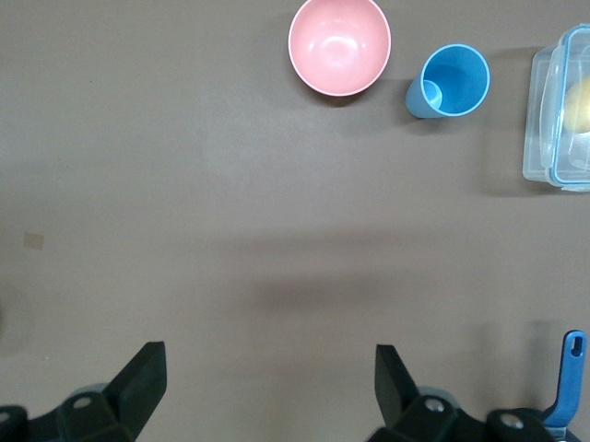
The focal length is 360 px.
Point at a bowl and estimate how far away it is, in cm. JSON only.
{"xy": [338, 37], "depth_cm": 49.6}
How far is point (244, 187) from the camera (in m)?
0.539
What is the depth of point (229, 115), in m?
0.525
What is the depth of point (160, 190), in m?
0.538
